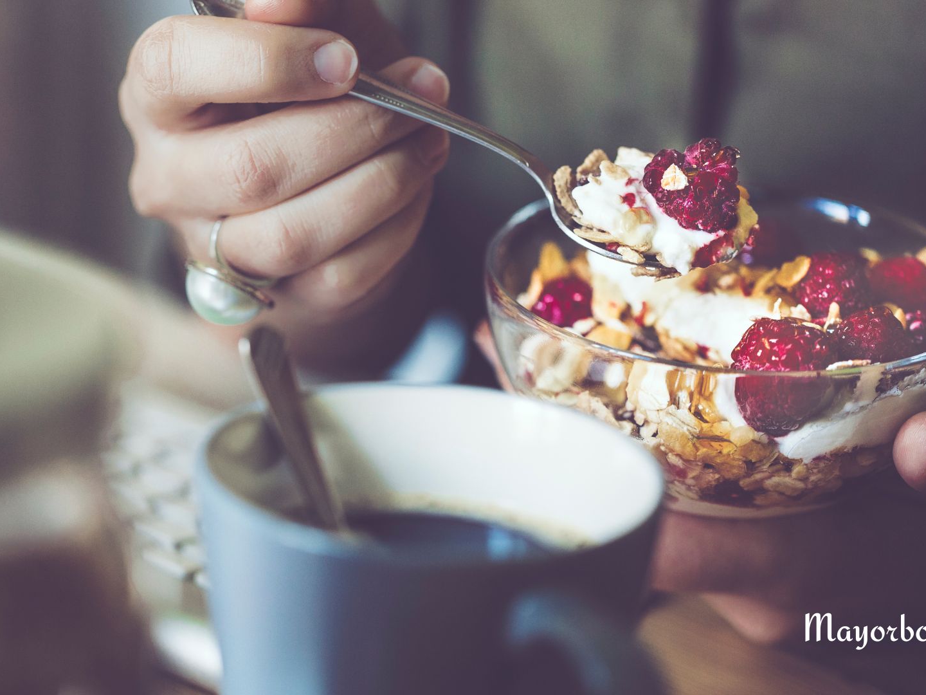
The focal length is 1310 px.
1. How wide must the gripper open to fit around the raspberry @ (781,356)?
About 2.4 centimeters.
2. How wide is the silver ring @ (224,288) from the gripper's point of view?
About 1.6 centimeters.
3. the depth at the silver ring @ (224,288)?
About 35.3 centimeters.
